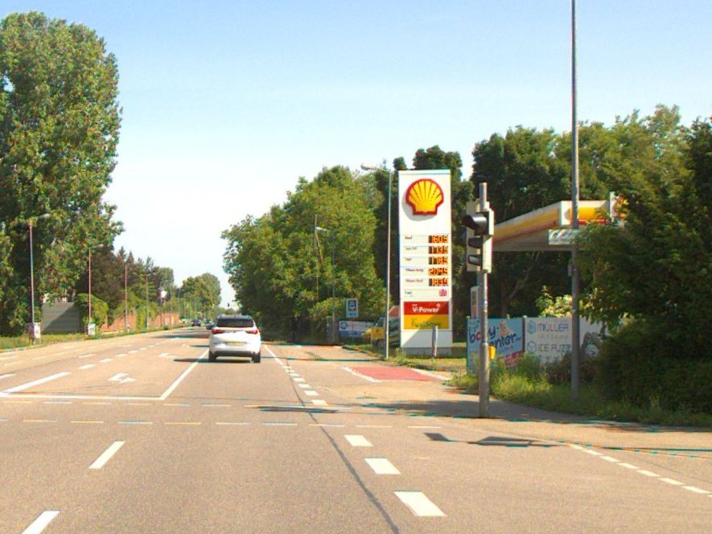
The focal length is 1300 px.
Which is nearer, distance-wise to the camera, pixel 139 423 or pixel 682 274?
pixel 139 423

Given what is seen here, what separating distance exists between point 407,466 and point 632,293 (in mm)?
10490

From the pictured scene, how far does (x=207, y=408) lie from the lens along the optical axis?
72.1 ft

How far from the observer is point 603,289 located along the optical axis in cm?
2353

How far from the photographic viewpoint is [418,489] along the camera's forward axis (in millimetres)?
11900

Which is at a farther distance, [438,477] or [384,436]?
[384,436]

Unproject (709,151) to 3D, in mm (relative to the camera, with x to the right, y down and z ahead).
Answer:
(5839, -1819, 22274)

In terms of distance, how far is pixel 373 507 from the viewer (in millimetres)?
10665

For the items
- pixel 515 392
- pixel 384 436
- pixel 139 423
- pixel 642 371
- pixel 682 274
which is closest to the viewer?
pixel 384 436

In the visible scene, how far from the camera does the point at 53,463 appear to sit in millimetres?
13338

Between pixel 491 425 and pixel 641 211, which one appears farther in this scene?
pixel 641 211

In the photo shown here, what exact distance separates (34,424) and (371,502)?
848cm

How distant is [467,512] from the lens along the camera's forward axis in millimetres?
10405

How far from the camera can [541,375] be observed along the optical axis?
2801 centimetres

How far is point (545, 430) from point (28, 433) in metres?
7.26

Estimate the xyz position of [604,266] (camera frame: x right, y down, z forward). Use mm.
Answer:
(4429, -3, 23762)

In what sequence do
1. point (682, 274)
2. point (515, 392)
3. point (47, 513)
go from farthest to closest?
point (515, 392)
point (682, 274)
point (47, 513)

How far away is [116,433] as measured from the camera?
55.8 ft

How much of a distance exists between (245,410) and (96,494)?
1032cm

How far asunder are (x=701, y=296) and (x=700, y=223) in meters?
1.25

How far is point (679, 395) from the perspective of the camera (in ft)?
72.7

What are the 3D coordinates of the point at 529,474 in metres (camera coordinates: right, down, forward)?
(1.74, 1.99, 13.19)

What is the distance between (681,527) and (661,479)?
3.30 metres
